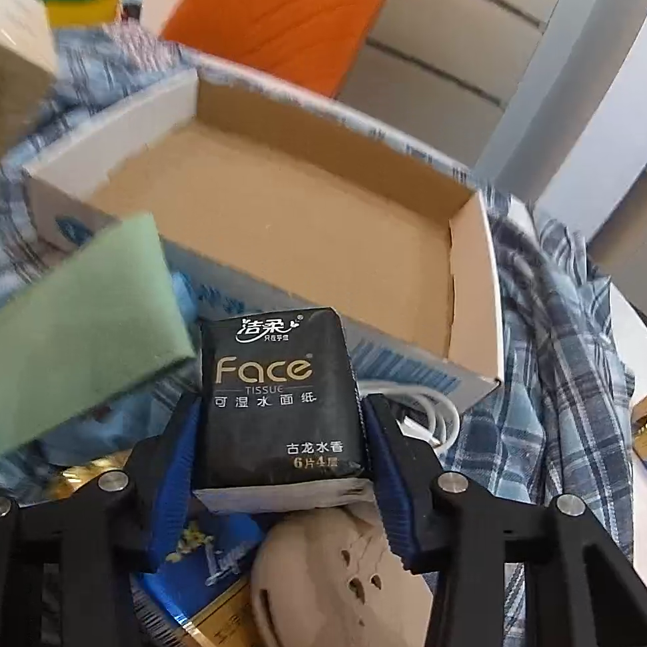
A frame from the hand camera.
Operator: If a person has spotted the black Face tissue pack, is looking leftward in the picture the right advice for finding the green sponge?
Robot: Yes
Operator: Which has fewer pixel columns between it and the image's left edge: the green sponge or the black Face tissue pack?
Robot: The green sponge
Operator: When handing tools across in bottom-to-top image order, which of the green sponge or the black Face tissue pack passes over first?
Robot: The black Face tissue pack
